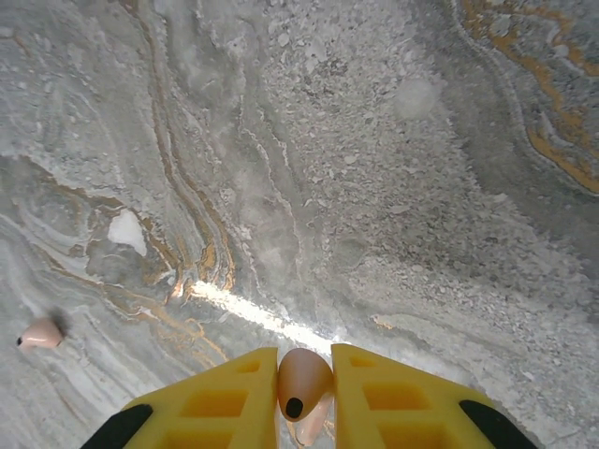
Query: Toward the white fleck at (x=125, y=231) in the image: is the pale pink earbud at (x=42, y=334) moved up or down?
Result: up
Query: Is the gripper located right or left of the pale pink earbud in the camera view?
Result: right
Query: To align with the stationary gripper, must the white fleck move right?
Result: yes
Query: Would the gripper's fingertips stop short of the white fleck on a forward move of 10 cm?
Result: no
